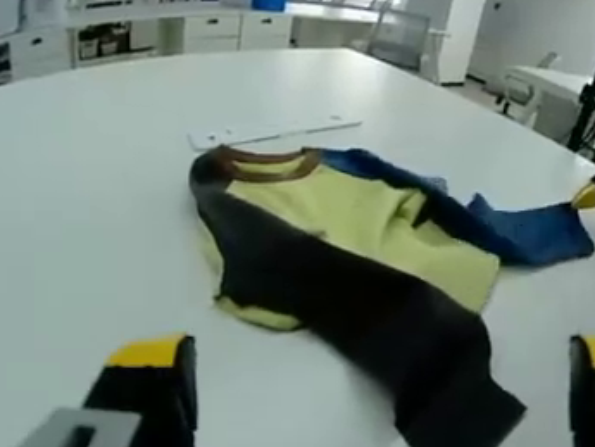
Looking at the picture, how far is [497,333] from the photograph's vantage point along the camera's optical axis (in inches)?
10.55

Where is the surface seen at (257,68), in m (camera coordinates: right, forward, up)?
(-0.114, 0.866, 0.387)

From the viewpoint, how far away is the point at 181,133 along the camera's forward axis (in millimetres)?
528

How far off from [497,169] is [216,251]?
465mm

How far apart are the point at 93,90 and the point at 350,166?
59.8cm

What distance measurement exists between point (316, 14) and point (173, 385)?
3.000 metres

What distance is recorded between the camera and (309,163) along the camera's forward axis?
0.469m

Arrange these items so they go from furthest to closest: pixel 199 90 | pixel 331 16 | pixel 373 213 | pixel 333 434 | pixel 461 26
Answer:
pixel 461 26 → pixel 331 16 → pixel 199 90 → pixel 373 213 → pixel 333 434

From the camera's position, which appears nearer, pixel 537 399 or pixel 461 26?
pixel 537 399

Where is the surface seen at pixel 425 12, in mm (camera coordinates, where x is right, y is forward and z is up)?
(1503, 3820, 2652)

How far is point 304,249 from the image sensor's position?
0.903 ft

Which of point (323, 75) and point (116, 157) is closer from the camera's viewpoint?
point (116, 157)

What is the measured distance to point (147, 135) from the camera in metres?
0.516

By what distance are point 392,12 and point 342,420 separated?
3.177 metres

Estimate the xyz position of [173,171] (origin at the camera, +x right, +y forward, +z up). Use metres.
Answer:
(-0.159, 0.438, 0.061)

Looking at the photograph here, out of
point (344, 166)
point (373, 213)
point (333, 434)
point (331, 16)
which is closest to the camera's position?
point (333, 434)

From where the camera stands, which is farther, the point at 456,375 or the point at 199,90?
the point at 199,90

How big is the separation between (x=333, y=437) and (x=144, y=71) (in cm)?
87.0

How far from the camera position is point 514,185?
48.9 cm

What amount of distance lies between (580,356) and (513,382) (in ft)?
0.595

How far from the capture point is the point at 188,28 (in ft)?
6.659

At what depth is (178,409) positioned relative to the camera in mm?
81

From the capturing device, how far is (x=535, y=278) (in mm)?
323
